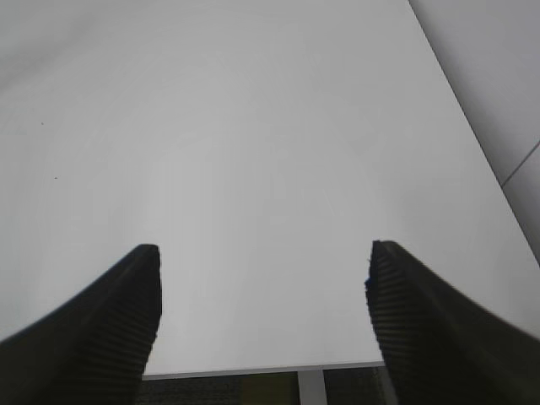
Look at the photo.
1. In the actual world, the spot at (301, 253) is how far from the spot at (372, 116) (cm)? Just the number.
19.9
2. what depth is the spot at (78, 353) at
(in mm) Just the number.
71
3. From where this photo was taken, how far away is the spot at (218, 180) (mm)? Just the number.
434
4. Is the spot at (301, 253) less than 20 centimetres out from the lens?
nope
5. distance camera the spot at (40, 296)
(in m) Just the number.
0.363
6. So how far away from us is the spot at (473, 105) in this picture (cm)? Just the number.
52.5
